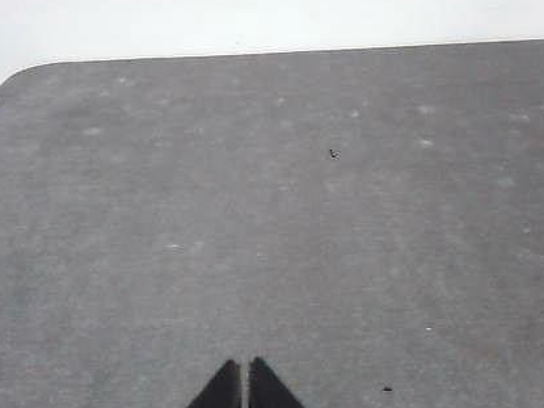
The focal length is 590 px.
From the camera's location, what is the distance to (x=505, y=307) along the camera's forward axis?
313 millimetres

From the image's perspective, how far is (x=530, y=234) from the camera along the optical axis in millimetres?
371

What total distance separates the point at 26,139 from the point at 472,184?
36.5 cm

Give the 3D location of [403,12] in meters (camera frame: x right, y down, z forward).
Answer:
(0.146, -0.213, 0.686)

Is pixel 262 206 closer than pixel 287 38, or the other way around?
pixel 262 206

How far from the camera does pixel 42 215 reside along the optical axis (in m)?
0.403

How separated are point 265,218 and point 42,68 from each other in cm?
43.0

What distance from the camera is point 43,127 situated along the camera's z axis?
0.535 m

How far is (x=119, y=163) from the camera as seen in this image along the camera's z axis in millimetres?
469

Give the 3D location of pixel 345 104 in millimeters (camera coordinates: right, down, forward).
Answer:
(68, -93, 563)

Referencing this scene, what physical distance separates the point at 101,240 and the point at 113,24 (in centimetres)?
38.5

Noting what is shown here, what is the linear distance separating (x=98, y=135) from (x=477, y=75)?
37.5 cm

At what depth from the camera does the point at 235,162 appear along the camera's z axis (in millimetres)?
466

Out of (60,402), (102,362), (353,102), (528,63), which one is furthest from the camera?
(528,63)

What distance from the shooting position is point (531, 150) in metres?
0.467

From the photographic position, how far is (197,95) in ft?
1.965

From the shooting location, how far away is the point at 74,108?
57.8cm

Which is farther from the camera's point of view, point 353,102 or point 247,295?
point 353,102

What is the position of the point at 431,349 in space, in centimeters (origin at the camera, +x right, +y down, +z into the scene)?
(7.7, 7.0, 28.7)

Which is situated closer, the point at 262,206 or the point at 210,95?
the point at 262,206

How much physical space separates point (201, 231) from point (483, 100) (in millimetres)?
316

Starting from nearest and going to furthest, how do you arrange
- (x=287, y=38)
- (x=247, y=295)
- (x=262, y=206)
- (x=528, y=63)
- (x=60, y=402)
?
(x=60, y=402) → (x=247, y=295) → (x=262, y=206) → (x=528, y=63) → (x=287, y=38)

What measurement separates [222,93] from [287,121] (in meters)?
0.099
